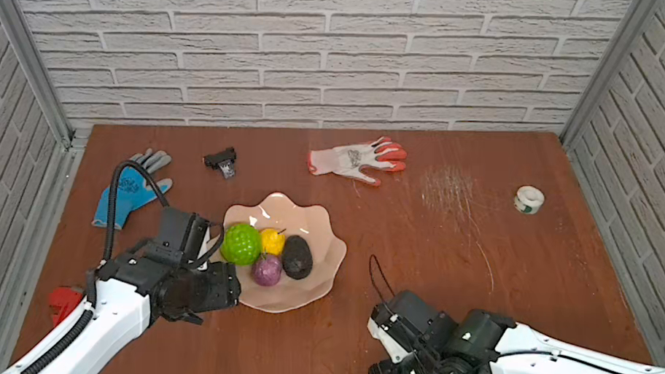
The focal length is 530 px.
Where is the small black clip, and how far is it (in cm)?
(225, 162), 116.5 cm
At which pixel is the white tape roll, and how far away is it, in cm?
(529, 200), 110.2 cm
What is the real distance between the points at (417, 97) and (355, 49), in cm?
19.8
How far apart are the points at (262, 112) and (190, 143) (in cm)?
18.2
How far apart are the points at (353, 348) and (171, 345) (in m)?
0.32
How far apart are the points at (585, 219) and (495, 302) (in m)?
0.31
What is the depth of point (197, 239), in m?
0.69
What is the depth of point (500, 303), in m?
0.98
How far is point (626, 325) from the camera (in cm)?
95.7
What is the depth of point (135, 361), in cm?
89.7
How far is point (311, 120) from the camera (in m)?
1.27
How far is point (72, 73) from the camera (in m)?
1.15
